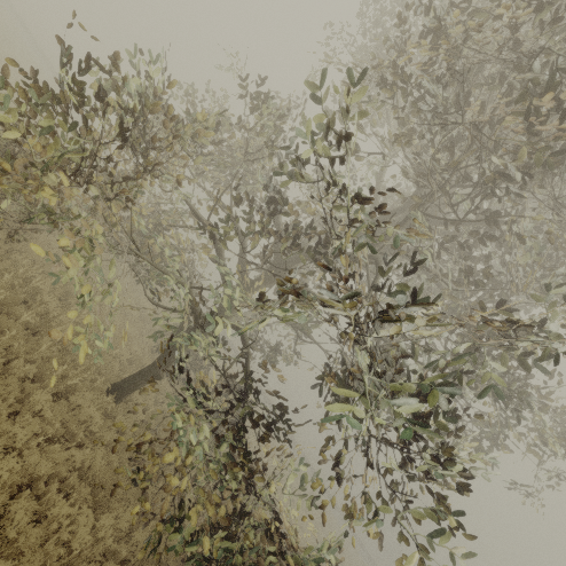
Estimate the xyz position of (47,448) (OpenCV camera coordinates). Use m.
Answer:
(-4.37, 3.05, 7.11)

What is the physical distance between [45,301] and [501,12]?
10.2 m

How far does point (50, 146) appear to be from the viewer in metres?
5.10

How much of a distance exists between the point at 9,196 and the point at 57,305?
5629 millimetres

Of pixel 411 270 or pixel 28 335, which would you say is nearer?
pixel 411 270

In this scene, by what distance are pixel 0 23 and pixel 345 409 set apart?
34.5m

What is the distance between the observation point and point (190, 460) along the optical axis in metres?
5.80

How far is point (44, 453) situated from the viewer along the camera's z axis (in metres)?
7.11

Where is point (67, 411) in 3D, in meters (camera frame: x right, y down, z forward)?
(-4.75, 2.81, 8.36)

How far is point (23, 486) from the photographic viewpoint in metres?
6.53

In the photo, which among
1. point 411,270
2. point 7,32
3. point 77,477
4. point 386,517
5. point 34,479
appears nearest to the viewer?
point 411,270

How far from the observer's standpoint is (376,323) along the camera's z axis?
251 cm

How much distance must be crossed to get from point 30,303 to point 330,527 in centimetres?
3101

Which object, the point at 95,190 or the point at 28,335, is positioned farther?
the point at 28,335

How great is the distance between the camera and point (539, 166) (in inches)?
172

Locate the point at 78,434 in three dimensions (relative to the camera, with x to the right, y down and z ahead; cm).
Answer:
(-444, 327, 828)

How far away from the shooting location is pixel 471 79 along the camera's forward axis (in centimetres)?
651

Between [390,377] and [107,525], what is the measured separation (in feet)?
22.7

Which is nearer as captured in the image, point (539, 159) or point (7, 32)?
point (539, 159)

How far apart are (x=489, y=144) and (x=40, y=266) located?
38.0 ft

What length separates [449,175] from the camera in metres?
6.35

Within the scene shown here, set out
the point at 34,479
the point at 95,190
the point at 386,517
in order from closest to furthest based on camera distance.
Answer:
the point at 95,190 < the point at 34,479 < the point at 386,517
